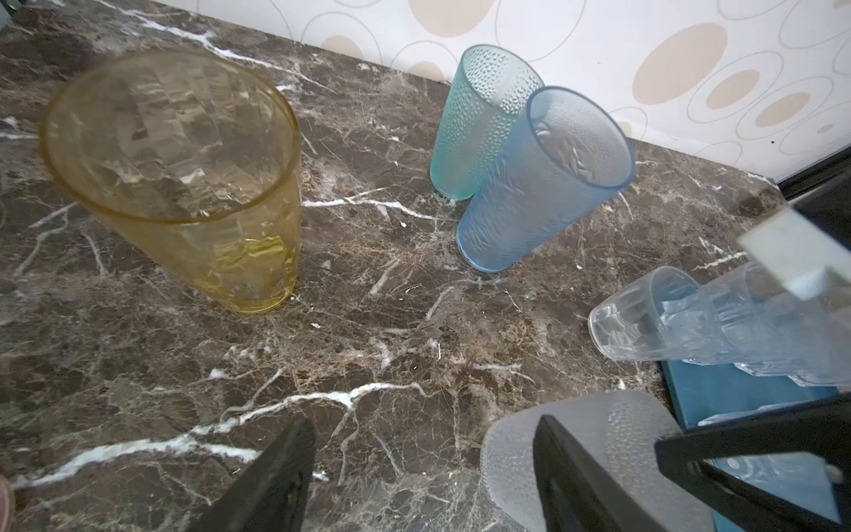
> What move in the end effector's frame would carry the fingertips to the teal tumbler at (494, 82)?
right by 6.8 centimeters, up by 10.4 centimeters, forward by 25.8 centimeters
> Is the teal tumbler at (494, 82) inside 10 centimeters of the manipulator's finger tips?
no
